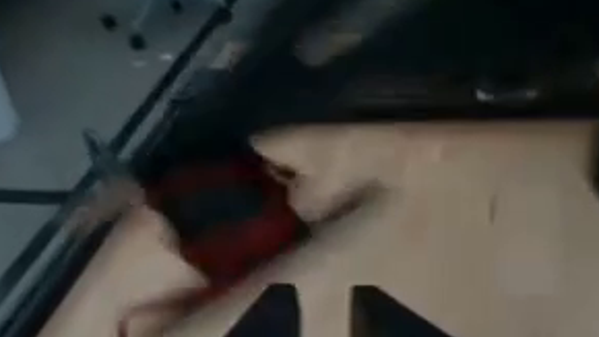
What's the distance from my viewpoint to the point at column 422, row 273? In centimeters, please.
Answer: It's 44.5 cm away.
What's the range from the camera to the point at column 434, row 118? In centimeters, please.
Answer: 58.6 cm from the camera.
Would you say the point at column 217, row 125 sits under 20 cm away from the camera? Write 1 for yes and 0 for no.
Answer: 1
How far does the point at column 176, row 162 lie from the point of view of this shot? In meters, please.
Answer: Roughly 0.145 m from the viewpoint.
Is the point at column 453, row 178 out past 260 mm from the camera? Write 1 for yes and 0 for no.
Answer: 1
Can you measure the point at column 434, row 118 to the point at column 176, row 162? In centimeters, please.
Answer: About 46.6 cm.
